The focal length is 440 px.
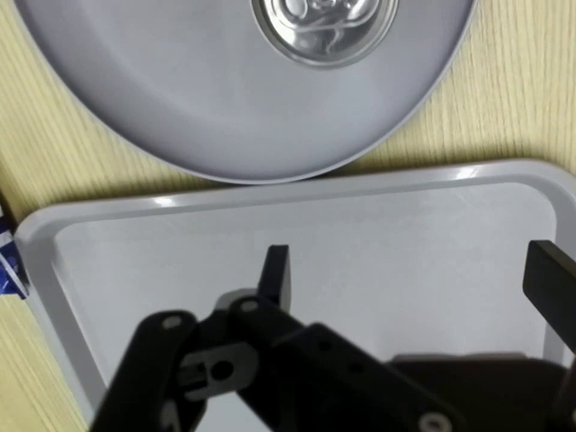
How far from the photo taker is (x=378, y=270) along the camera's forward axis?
1.061ft

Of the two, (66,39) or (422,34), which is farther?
(66,39)

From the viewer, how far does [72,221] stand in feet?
1.092

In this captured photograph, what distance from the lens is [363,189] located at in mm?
287

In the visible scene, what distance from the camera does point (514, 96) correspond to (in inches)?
10.26

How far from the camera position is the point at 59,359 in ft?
1.248

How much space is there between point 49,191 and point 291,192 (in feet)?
0.584

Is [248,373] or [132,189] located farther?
[132,189]

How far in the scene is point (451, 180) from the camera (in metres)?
0.274

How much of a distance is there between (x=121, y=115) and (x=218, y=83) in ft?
0.216

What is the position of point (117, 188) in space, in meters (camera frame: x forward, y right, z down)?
(0.324, -0.121, -0.020)

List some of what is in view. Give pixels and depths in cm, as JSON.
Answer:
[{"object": "grey tray", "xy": [393, 264], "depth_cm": 31.9}, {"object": "round grey plate", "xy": [189, 120], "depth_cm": 29.0}]

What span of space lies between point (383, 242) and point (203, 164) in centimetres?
13.7

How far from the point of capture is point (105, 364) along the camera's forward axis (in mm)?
397

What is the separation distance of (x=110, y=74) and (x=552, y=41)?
0.881 feet

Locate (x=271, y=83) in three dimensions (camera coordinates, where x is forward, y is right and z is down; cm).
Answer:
(27.4, -1.0, -8.2)

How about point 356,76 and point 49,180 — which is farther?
point 49,180

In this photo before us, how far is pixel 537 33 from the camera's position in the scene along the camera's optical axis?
0.800 ft
